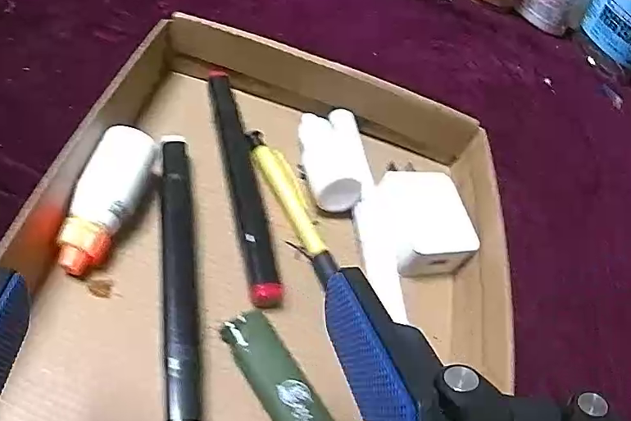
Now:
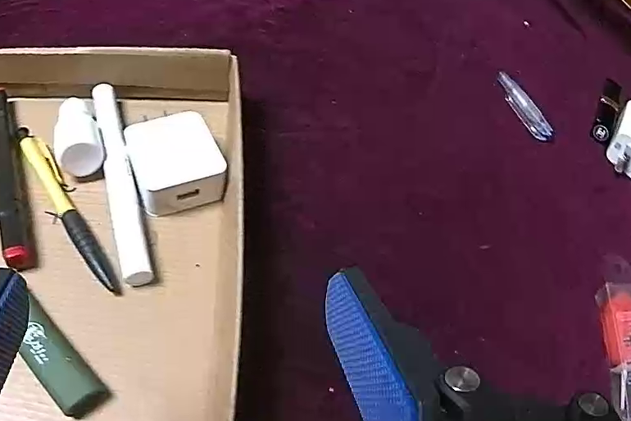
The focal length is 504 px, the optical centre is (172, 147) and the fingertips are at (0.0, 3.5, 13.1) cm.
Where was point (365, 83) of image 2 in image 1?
[552, 184]
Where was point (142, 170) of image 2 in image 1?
[410, 227]
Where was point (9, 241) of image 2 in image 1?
[264, 275]
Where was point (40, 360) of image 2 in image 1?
out of view
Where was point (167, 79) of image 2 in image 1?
[404, 125]
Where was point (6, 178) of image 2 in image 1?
[249, 191]
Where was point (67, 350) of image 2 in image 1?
[332, 418]
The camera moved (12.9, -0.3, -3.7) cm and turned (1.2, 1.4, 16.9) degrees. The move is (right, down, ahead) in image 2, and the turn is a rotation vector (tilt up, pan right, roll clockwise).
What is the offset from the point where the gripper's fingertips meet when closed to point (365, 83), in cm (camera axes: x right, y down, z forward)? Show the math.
In image 1: (552, 184)
Lens distortion: too large to triangulate
Estimated depth ≈ 33.1 cm
Right of the camera ≈ 13.4 cm
Down from the camera ≈ -4.4 cm
Offset = (right, down, depth) - fingertips = (13.4, -4.4, 33.1) - (0.0, 3.5, 13.1) = (13.4, -7.9, 20.0) cm
Between the fingers? no
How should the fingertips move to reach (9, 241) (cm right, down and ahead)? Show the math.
In image 1: (264, 275)
Lens distortion: small
Corrected for the turn = (264, 275) rotated by (-1.2, -1.4, -16.9) degrees = (287, 255)
Shift in x = 287 - 9 = 278 px
Pixels from centre = 287 - 172 = 115 px
Depth = (focal length · move right - pixels from centre · move ahead) / shift = (504 · 12.9 - 115 · (-3.7)) / 278 = (6501.6 - (-425.5)) / 278 = 6927.1 / 278 = 24.9 cm
Right of the camera ≈ -8.5 cm
Down from the camera ≈ 4.9 cm
Offset = (right, down, depth) - fingertips = (-8.5, 4.9, 24.9) - (0.0, 3.5, 13.1) = (-8.5, 1.4, 11.8) cm
Between the fingers? no
